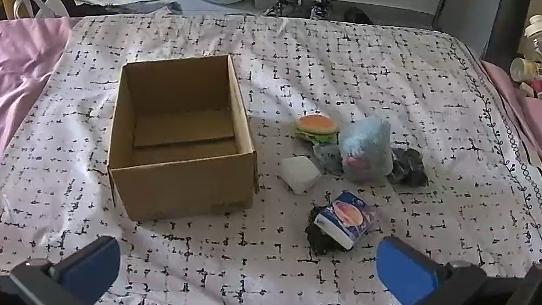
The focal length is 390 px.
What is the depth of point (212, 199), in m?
0.428
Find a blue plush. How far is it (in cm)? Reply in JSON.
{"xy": [366, 147], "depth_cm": 44.8}
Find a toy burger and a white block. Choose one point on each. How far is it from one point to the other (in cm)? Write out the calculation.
Toy burger: at (316, 126), depth ~ 54.8 cm
White block: at (300, 174), depth ~ 48.1 cm
Offset in the image plane ~ 6.9 cm
Depth offset = 54.8 - 48.1 = 6.7 cm
Total distance = sqrt(offset in the image plane**2 + depth offset**2) = sqrt(6.9**2 + 6.7**2) = 9.6 cm
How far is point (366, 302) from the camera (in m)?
0.396
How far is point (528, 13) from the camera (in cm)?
72.5
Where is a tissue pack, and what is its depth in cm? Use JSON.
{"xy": [345, 219], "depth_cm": 42.0}
